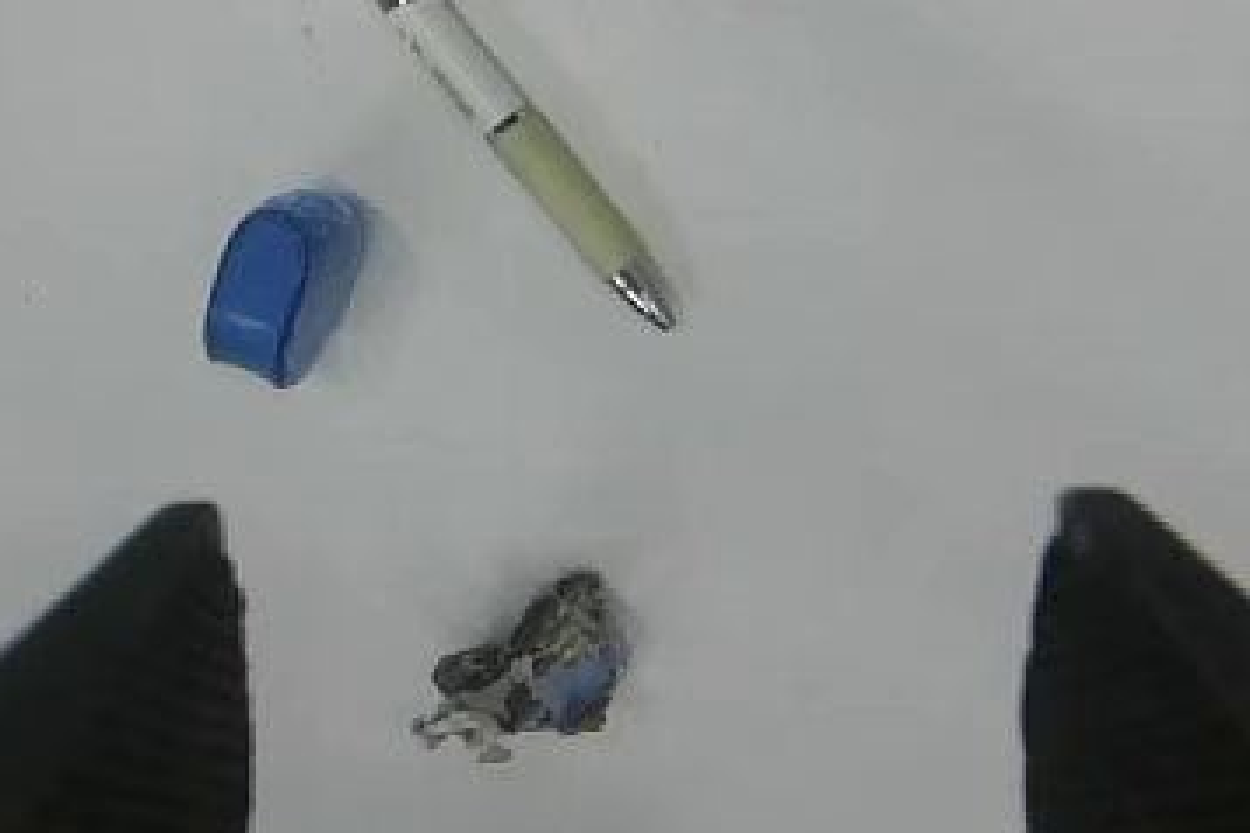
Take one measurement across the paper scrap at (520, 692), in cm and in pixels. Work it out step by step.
Actual size ≈ 4.4 cm
Edges: (454, 740), (622, 620)
Size in pixels = √((622 − 454)² + (740 − 620)²) = 206 px
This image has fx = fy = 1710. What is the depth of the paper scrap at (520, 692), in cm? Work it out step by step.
Depth = focal length × actual size / size in pixels = 1710 × 4.4 / 206 = 36.5 cm
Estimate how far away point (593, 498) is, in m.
0.366
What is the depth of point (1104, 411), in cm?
35.1
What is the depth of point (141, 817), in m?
0.097
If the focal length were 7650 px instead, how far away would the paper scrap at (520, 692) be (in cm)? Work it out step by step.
Depth = focal length × actual size / size in pixels = 7650 × 4.4 / 206 = 163.4 cm
